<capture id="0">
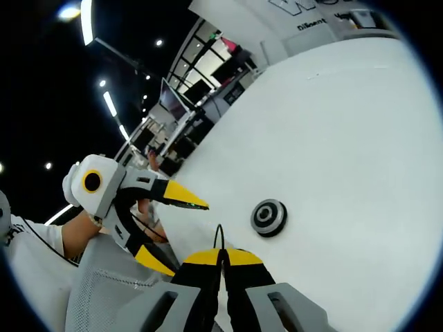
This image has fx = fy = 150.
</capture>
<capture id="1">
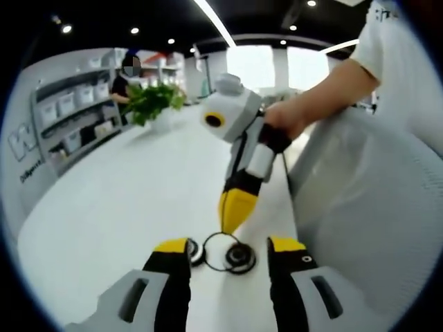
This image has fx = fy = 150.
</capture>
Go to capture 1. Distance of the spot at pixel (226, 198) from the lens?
I'd estimate 167 millimetres.
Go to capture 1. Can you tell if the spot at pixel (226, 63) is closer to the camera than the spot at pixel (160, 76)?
no
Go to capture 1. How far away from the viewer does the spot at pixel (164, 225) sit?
230 millimetres, roughly.
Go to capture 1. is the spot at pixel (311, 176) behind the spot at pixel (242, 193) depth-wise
yes
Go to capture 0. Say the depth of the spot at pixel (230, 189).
Its depth is about 271 millimetres.
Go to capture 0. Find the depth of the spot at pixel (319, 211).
Looks like 129 millimetres.
